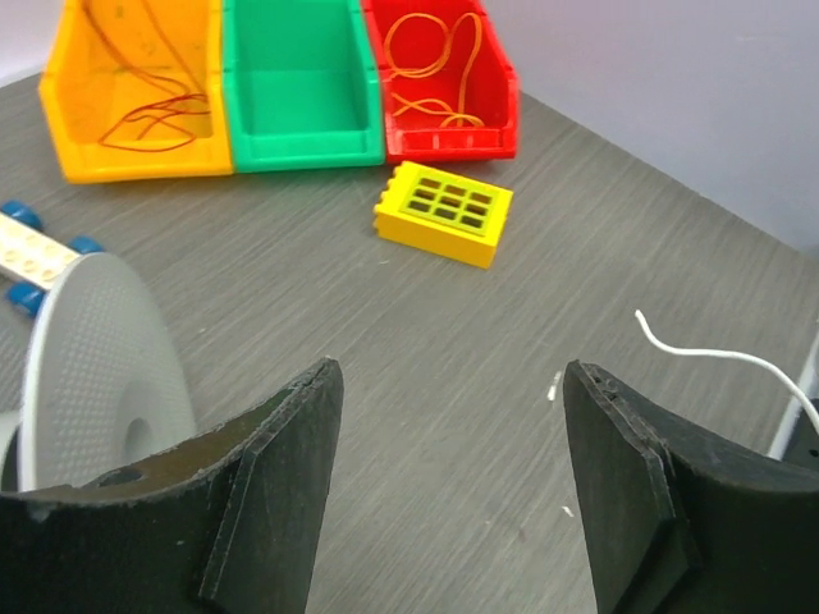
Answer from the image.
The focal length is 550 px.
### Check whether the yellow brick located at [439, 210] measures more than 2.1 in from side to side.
yep

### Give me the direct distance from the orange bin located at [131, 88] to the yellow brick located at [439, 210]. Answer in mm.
320 mm

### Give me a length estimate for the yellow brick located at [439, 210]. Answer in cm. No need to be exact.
10 cm

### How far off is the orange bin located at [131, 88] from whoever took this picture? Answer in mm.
505 mm

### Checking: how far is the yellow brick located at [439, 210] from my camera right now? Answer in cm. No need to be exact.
44 cm

